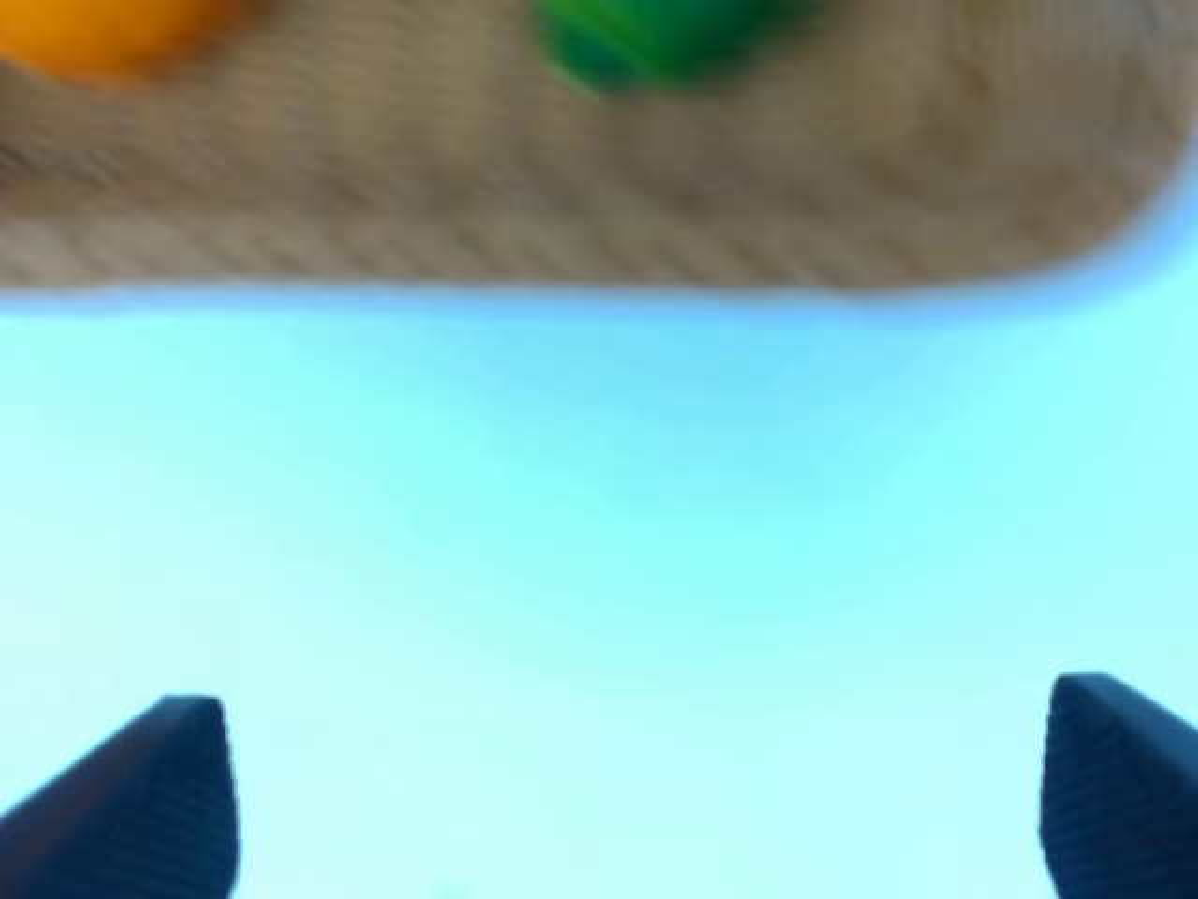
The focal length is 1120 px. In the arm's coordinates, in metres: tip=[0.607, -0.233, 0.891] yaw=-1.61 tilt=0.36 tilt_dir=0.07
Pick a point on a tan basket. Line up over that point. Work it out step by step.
Tan basket: pixel (925, 141)
Going straight down, the gripper lands at: (641, 556)
Gap right in the picture: about 0.066 m
Gap up in the picture: about 0.098 m
Picture right, in the arm's axes = (cos(yaw), sin(yaw)) = (cos(-1.61), sin(-1.61)) = (-0.039, -0.999)
Picture up, in the arm's axes = (-sin(yaw), cos(yaw)) = (0.999, -0.039)
Move = gap right * picture right + gap up * picture up = 0.066 * (-0.039, -0.999) + 0.098 * (0.999, -0.039) = (0.095, -0.070) m
New position = tip + move = (0.607, -0.233) + (0.095, -0.070) = (0.702, -0.303) m
Distance to move = sqrt(0.095^2 + (-0.070)^2) = 0.118 m
Lined up to begin with (within 0.02 m)? 0.118 >= 0.02, so no
